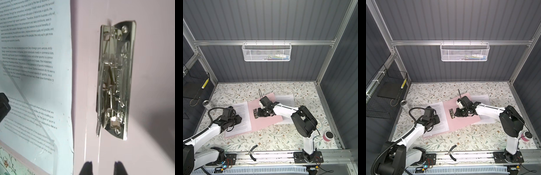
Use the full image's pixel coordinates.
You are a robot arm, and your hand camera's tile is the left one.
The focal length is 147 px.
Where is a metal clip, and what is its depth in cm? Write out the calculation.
Pixel: (115, 80)
Edges: (110, 133), (118, 23)
Span in the image = √((118 − 110)² + (133 − 23)²) = 110 px
Real span ≈ 9.7 cm
Distance = focal length × real span ÷ span in the image = 147 × 9.7 ÷ 110 = 13.0 cm
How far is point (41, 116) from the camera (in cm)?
21.4
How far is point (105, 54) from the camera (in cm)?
13.3
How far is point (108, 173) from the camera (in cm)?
15.7
